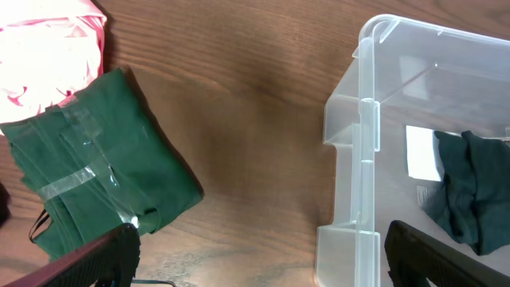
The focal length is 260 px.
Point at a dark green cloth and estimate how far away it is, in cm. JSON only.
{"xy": [468, 208], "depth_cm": 32.6}
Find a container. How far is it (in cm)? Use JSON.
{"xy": [425, 80], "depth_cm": 29.8}
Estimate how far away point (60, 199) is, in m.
0.23
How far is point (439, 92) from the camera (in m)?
0.32
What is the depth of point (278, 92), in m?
0.34
